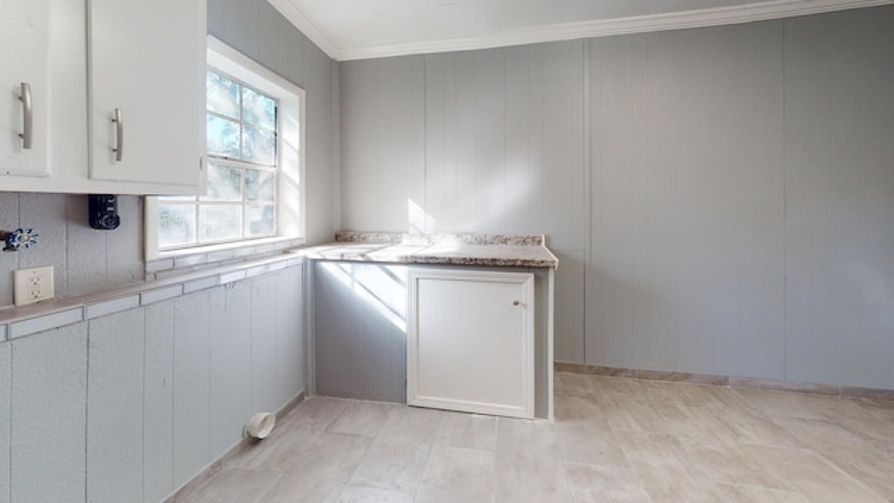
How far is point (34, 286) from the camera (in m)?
1.224
